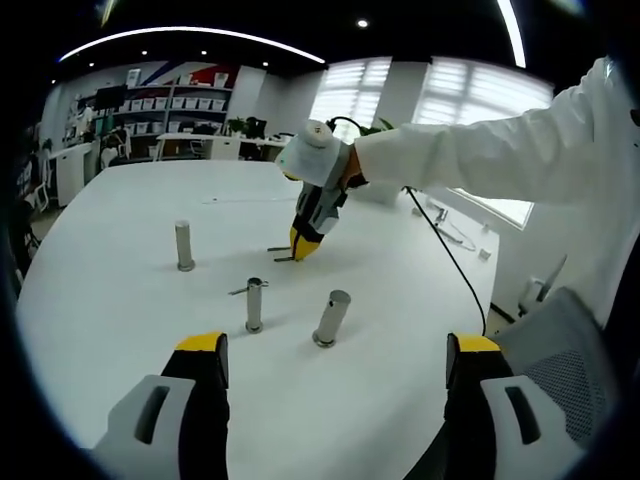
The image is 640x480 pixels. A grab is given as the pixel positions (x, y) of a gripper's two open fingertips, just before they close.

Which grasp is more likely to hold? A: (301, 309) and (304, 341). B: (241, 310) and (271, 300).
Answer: B

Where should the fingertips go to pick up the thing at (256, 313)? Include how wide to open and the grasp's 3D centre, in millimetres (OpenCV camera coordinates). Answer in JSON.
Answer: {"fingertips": [[236, 291], [274, 321]], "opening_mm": 52, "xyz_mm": [-76, 59, 185]}

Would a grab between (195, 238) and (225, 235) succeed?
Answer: No

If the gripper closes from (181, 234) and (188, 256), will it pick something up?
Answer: Yes

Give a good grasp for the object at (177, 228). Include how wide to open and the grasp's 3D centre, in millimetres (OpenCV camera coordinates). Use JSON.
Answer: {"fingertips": [[167, 247], [199, 241]], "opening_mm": 47, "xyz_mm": [-195, 1, 224]}

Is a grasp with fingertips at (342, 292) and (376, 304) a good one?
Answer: No

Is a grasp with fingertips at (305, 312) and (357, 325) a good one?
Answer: Yes

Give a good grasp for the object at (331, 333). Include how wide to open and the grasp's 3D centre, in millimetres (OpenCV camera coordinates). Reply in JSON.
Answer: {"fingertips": [[311, 311], [351, 327]], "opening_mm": 42, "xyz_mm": [-2, 74, 197]}

